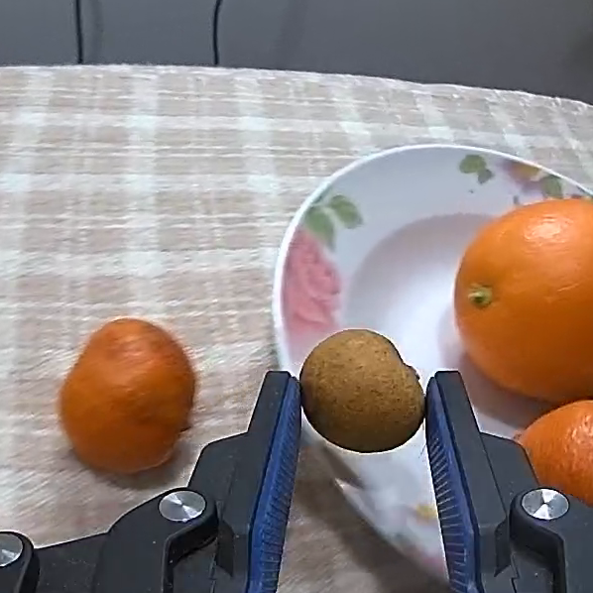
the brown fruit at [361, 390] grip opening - 2 cm
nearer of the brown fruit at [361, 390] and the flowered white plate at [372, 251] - the brown fruit
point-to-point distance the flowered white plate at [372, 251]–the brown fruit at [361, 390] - 10 cm
